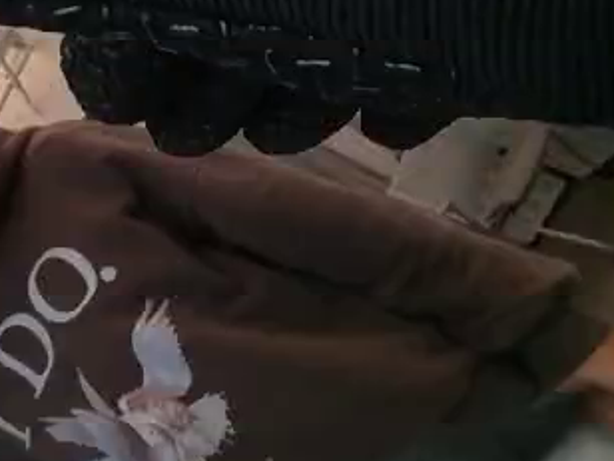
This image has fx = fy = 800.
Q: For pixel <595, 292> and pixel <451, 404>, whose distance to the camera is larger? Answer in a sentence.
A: The more distant is pixel <595, 292>.
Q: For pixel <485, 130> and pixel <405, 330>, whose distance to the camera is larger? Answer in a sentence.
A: The more distant is pixel <485, 130>.
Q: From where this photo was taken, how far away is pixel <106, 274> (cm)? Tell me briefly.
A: Roughly 63 centimeters.
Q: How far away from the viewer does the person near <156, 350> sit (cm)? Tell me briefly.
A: Approximately 61 centimeters.
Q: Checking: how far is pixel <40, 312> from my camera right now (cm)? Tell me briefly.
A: 64 centimeters or so.
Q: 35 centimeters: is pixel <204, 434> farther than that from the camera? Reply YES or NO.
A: YES
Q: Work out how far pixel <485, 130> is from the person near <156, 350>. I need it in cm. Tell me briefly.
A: ~272 centimeters
